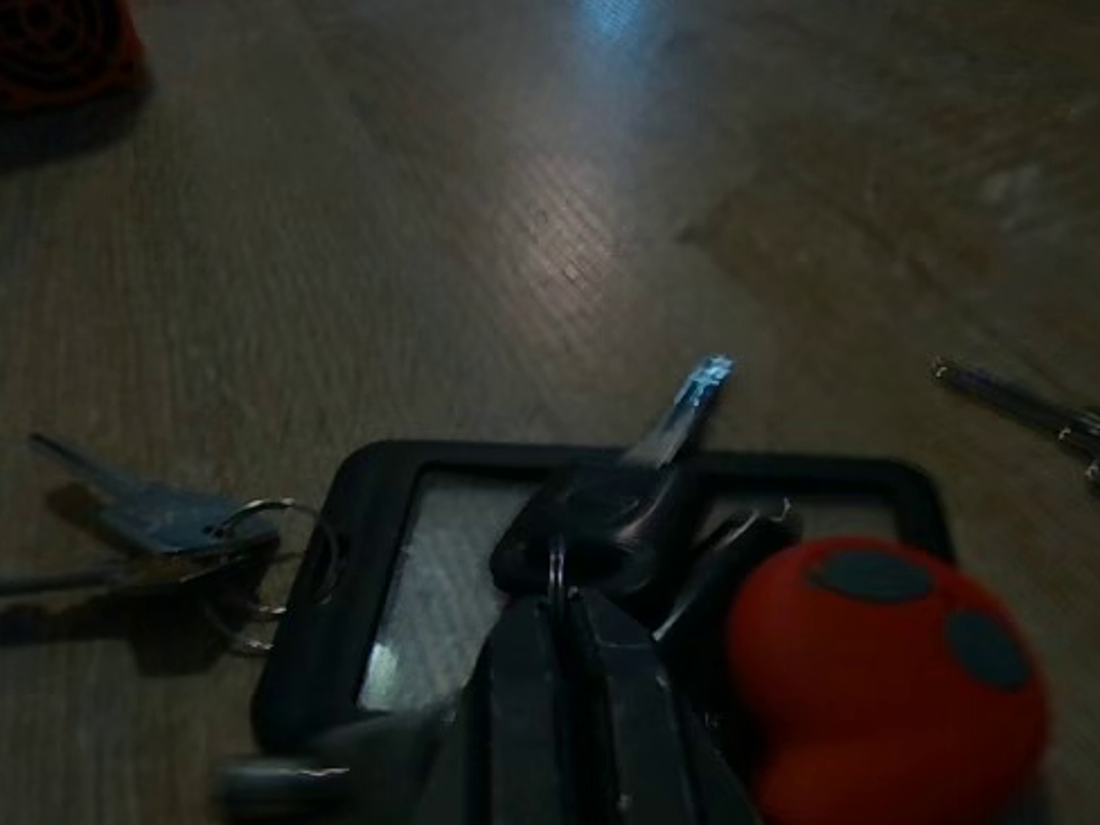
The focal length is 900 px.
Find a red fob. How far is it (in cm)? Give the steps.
Pixel: (891, 681)
Opposite edges: (763, 728), (1040, 678)
Span in pixels = sqrt((1040 - 763)^2 + (728 - 678)^2) = 281 px
True span ≈ 3.6 cm
Distance from the camera = focal length * true span / span in pixels = 900 * 3.6 / 281 = 11.5 cm
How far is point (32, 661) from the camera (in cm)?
15.8
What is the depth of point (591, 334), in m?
0.213
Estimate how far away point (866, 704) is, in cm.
10.8
